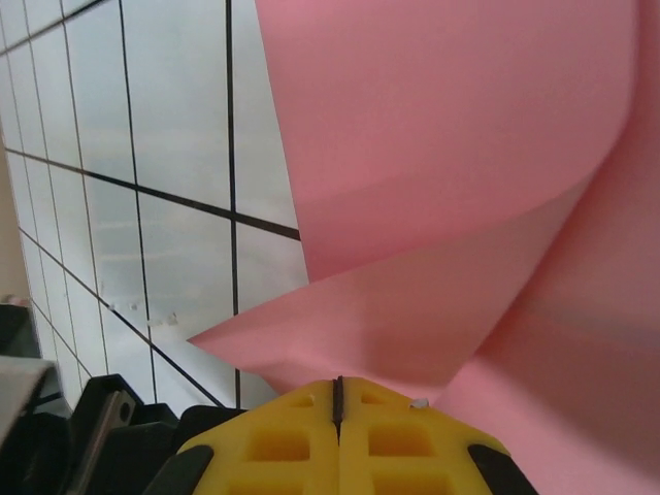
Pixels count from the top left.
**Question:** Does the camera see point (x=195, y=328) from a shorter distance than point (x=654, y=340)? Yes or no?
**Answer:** No.

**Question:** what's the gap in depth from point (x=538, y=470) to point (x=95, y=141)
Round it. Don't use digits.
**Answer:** Seventeen centimetres.

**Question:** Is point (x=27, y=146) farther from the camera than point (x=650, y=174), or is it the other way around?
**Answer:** Point (x=27, y=146).

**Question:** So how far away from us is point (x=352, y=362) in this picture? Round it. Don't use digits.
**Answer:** Thirteen centimetres.

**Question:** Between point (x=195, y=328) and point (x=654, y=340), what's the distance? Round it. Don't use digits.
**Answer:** Nineteen centimetres.

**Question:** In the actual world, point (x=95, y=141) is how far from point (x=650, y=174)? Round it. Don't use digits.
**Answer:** Thirty centimetres.

